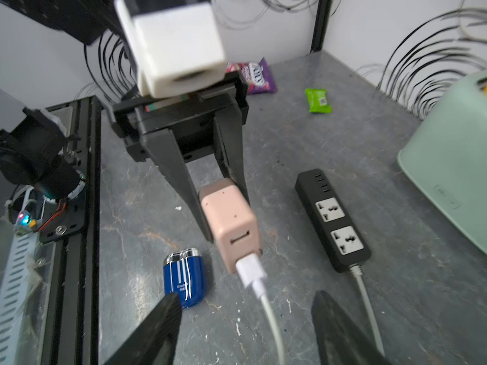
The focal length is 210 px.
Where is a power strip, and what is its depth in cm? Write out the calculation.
Pixel: (347, 250)
Edges: (308, 171), (354, 264)
Apparent size = √((354 − 308)² + (264 − 171)²) = 104 px
Real size ≈ 15.4 cm
Depth = focal length × real size / apparent size = 210 × 15.4 / 104 = 31.1 cm
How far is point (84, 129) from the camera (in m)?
0.519
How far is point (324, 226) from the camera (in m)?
0.324
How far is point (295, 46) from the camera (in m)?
0.736
